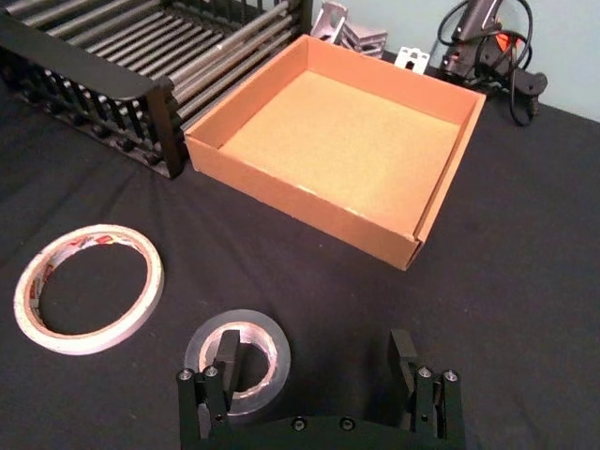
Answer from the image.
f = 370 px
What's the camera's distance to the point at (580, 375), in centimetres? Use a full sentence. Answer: Looking through the camera, the point at (580, 375) is about 23.4 centimetres away.
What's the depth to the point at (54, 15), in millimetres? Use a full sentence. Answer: In camera coordinates, the point at (54, 15) has a depth of 364 millimetres.
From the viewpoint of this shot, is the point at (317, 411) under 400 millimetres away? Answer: yes
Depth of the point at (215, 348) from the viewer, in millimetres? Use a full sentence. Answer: The point at (215, 348) lies at roughly 219 millimetres from the camera.
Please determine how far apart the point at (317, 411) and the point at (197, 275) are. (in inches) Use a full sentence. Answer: Between the point at (317, 411) and the point at (197, 275), the distance is 4.8 inches.
